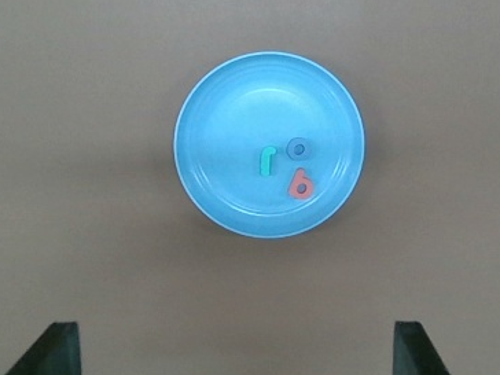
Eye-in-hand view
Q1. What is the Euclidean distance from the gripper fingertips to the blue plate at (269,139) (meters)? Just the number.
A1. 0.411

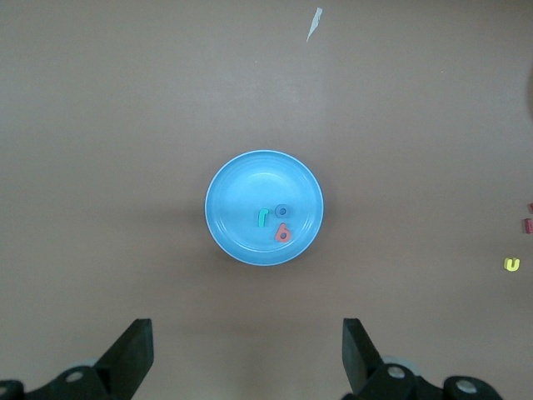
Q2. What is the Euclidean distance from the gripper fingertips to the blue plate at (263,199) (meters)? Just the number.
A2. 0.398

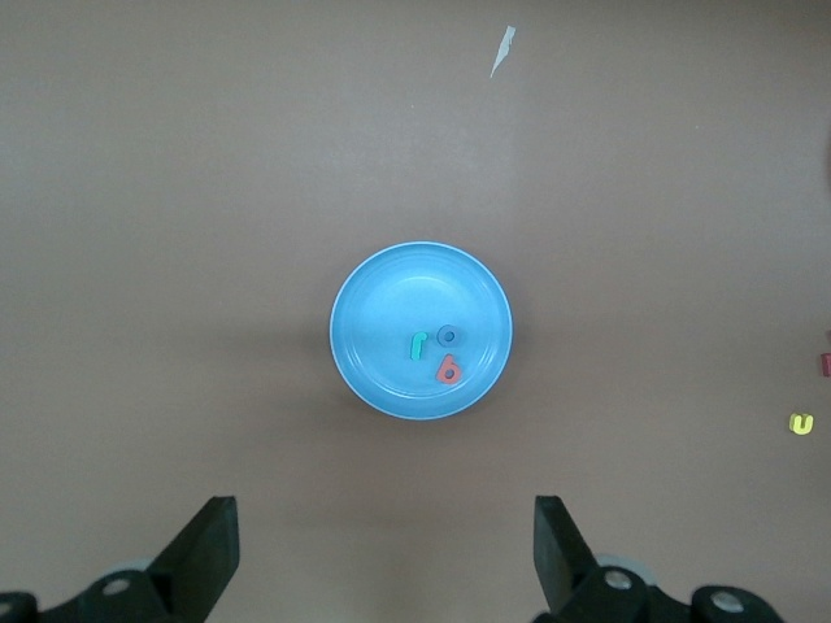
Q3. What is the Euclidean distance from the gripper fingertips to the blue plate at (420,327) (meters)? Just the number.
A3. 0.404

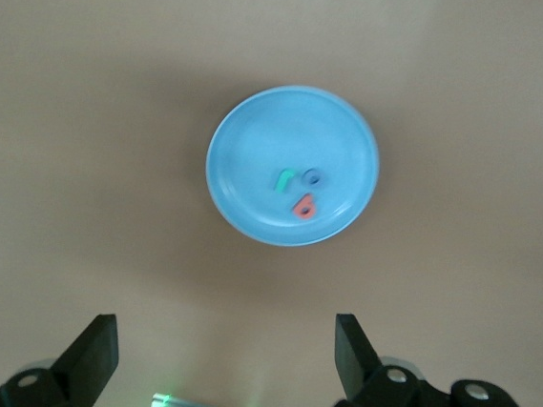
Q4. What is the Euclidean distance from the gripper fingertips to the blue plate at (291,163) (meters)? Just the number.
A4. 0.302

